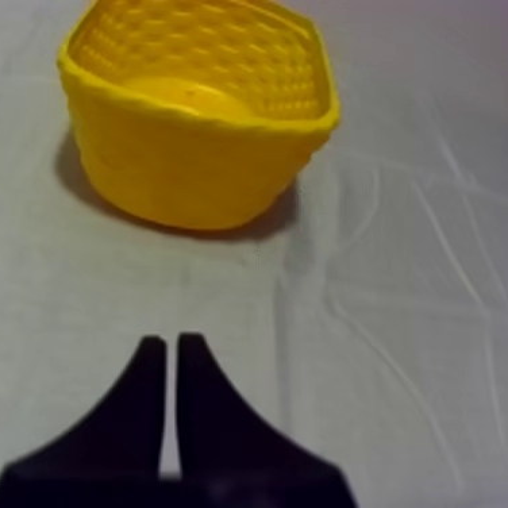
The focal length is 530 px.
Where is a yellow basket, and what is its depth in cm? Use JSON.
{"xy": [197, 79], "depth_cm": 47.6}
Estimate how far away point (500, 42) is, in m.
0.57
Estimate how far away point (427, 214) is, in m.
0.45
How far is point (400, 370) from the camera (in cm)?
32.5
